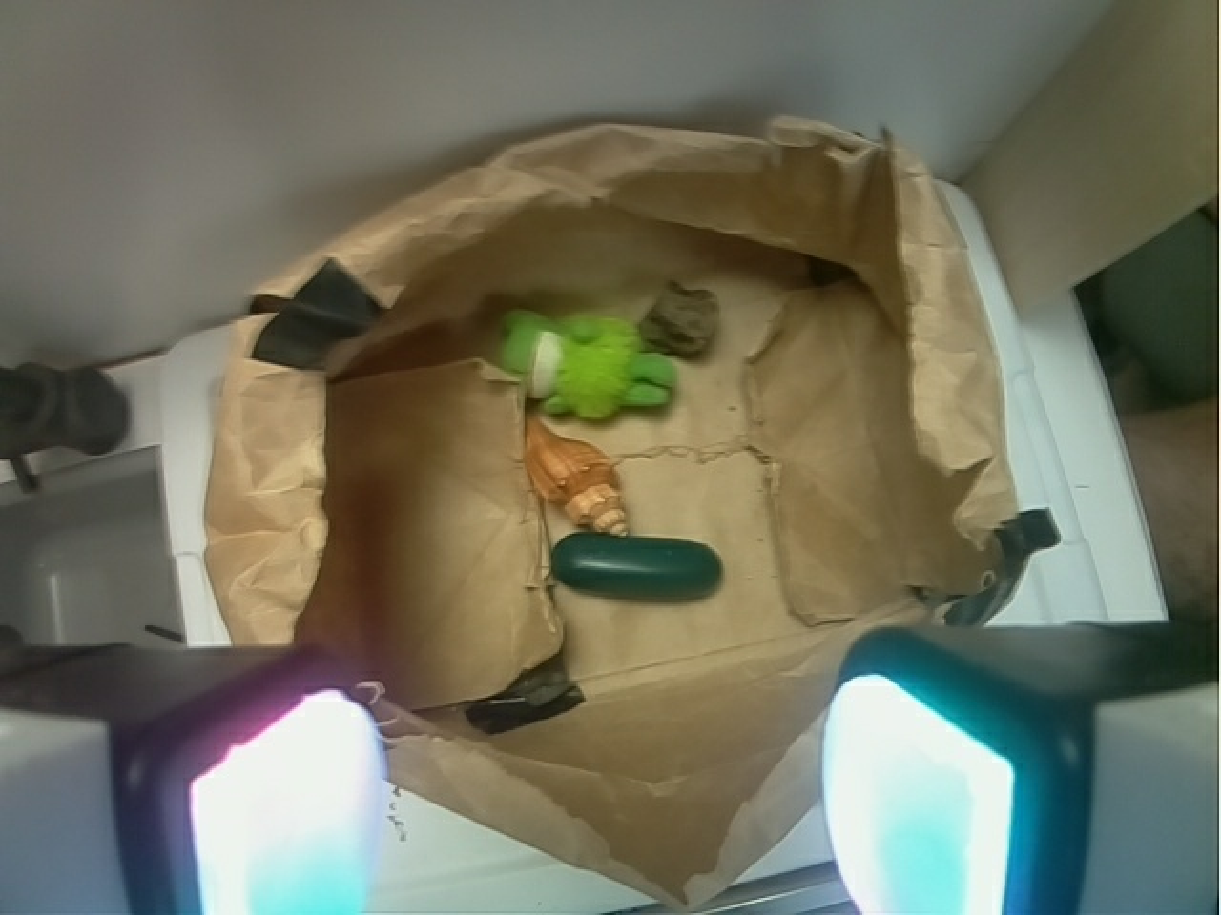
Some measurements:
Set the gripper width for the green plush toy seen at (579,363): how wide is it (centimeters)? A rough figure will do. Digits only. 4
Determine the physical width of the small rough dark brown-grey rock seen at (680,323). I need it in centimeters. A rough figure will do. Digits only. 3
how long is the green plush toy seen at (579,363) actually, not in the image
I need it in centimeters. A rough figure will do. Digits only. 7
